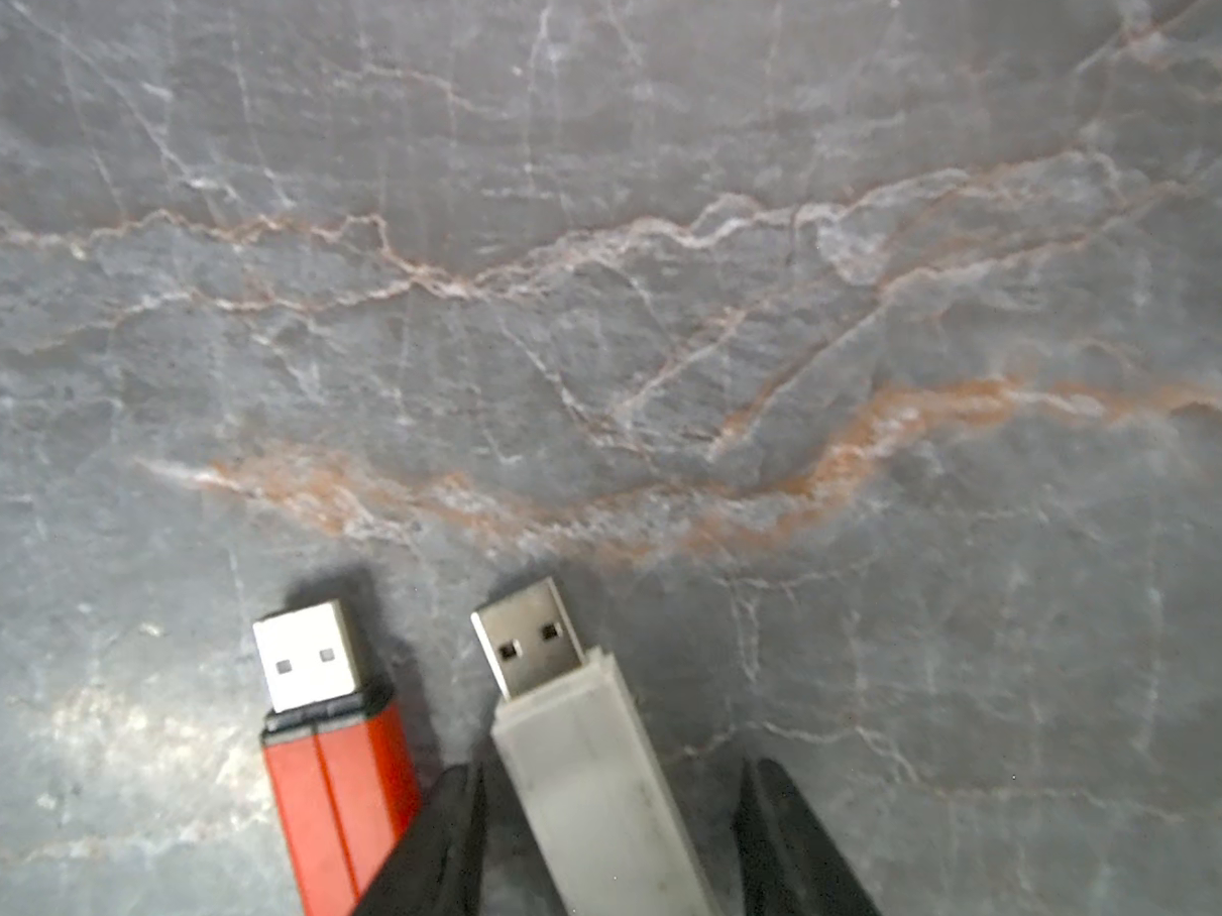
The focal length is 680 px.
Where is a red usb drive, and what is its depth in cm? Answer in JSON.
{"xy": [333, 729], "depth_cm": 8.9}
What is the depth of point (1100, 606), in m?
0.095
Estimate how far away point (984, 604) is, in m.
0.095
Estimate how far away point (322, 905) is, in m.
0.090
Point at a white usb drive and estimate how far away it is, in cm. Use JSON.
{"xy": [568, 729], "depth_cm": 9.1}
